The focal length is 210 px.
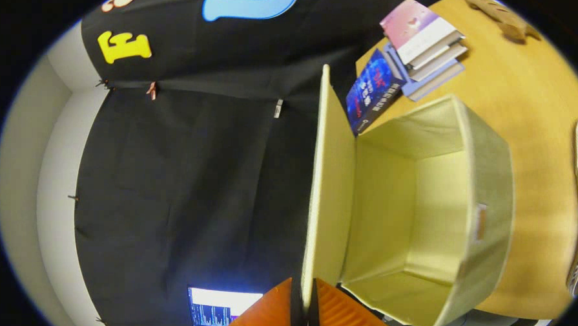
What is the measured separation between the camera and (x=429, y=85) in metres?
0.36

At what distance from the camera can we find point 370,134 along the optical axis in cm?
30.5

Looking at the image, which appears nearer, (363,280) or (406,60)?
(363,280)

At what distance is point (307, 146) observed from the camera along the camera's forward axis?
3.539ft

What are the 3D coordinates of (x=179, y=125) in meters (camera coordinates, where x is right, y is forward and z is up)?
(-0.568, 0.988, 0.239)

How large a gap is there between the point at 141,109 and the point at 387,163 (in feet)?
4.12

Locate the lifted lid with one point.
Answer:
[329,191]

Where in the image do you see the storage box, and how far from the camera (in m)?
(436, 210), 0.293 m

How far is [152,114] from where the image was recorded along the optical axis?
3.200ft

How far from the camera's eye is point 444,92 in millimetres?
336

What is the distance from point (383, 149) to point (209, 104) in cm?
97.0

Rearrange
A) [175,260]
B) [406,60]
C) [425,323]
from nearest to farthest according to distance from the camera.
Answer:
[425,323] < [406,60] < [175,260]

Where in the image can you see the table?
[533, 119]

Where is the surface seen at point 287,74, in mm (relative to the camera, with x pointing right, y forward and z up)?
(-14, 959, 498)

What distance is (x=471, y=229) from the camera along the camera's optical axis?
115 mm

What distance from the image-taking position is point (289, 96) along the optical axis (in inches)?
43.09

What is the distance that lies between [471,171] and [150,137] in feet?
4.00

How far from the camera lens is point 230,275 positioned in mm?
848

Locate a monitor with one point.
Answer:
(219, 307)

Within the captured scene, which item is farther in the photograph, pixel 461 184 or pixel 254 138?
pixel 254 138

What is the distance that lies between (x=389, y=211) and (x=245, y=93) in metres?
0.99
